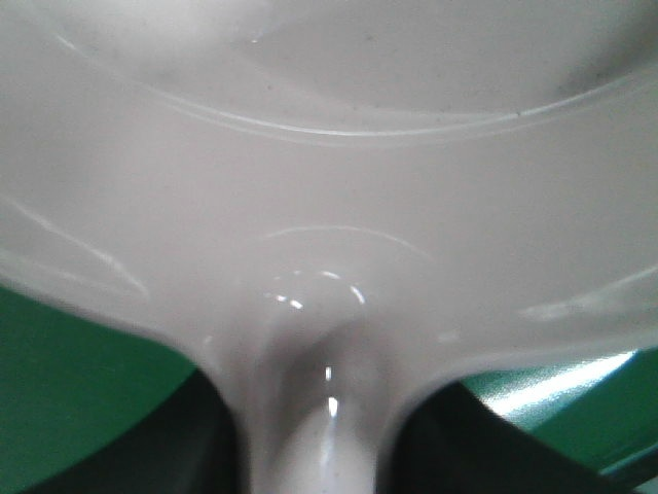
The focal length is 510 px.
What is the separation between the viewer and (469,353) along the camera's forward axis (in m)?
0.110

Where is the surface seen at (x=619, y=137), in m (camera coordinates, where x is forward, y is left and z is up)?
(0.106, -0.063, 0.018)

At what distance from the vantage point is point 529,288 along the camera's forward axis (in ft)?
0.332

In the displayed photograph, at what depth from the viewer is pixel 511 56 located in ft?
0.355

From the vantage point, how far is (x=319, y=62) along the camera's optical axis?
11.1 centimetres

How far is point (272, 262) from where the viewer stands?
107 millimetres

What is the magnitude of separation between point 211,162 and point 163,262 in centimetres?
2.5

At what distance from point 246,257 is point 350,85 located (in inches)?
1.76

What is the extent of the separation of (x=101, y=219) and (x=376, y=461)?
7.1cm

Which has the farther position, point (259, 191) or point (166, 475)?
point (259, 191)

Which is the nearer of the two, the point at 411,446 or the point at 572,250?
the point at 411,446

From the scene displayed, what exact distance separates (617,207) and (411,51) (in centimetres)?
5.2

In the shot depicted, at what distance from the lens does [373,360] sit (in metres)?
0.094

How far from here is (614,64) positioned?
107mm

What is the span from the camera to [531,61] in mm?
108

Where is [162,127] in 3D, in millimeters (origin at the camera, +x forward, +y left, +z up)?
(115, 34, 22)

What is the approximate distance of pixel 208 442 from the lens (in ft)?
0.227

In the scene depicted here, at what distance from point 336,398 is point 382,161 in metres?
0.053

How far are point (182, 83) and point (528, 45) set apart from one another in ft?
0.246

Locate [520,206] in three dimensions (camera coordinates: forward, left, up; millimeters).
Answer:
(108, -44, 4)

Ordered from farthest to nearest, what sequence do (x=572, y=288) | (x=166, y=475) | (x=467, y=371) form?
(x=467, y=371) > (x=572, y=288) > (x=166, y=475)

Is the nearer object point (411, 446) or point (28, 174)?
point (411, 446)

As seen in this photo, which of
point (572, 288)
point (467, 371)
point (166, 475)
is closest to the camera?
point (166, 475)
